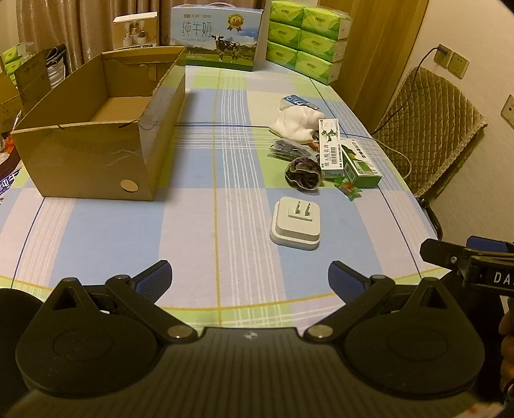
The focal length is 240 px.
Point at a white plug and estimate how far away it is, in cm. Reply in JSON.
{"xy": [296, 225], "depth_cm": 29.0}
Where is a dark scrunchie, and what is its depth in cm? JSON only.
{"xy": [304, 174], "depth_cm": 36.2}
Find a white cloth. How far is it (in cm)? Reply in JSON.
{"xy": [299, 122], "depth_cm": 44.8}
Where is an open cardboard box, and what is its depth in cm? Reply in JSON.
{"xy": [87, 151], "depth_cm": 23.4}
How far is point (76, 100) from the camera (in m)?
0.349
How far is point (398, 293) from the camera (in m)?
0.077
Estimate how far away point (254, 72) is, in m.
0.675
